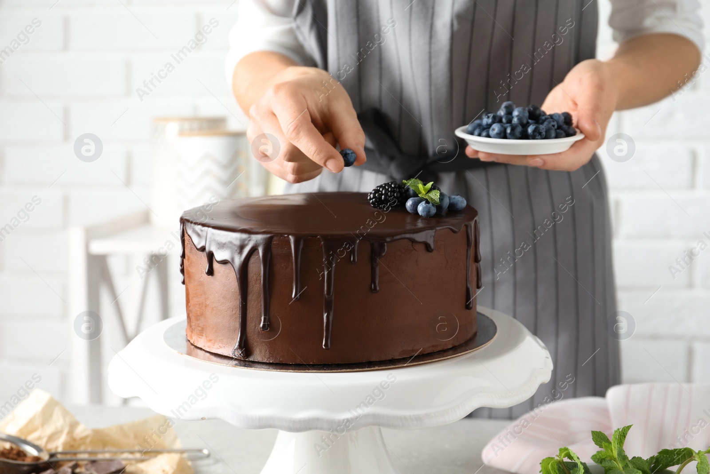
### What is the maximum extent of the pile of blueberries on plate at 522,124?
8.8 centimeters

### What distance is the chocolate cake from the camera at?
73.5 centimeters

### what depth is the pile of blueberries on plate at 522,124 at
88.9 centimeters

